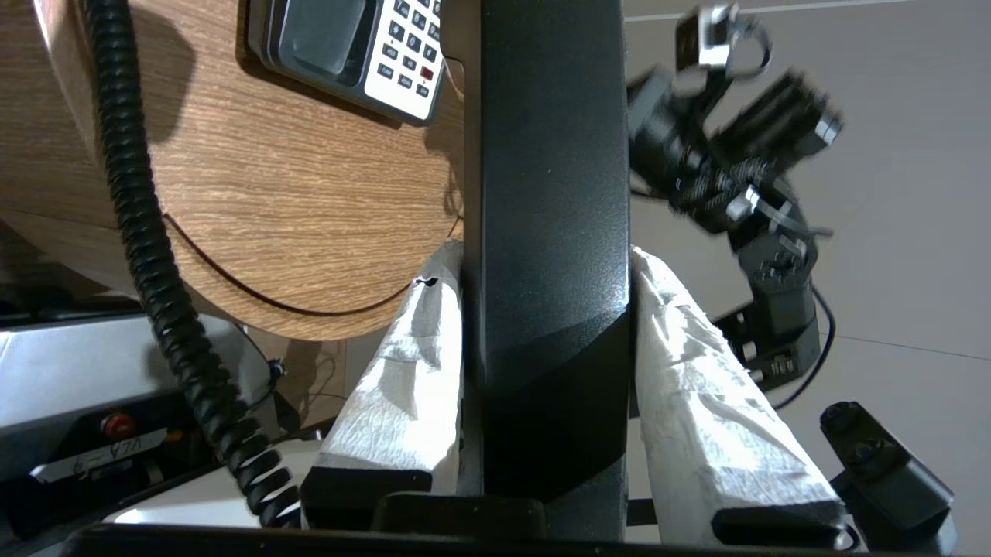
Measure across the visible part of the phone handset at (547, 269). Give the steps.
Actual size ≈ 3.0 cm
Endpoints: (464, 271), (627, 269)
Size in the image = √((627 - 464)² + (271 - 269)²) = 163 px
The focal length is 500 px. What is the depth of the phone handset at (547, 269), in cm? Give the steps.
Distance = focal length × actual size / size in the image = 500 × 3.0 / 163 = 9.2 cm
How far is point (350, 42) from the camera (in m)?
0.30
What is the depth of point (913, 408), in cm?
65.1
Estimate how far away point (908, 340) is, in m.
0.65
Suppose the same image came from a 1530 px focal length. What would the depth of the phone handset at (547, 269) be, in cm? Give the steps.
Distance = focal length × actual size / size in the image = 1530 × 3.0 / 163 = 28.2 cm
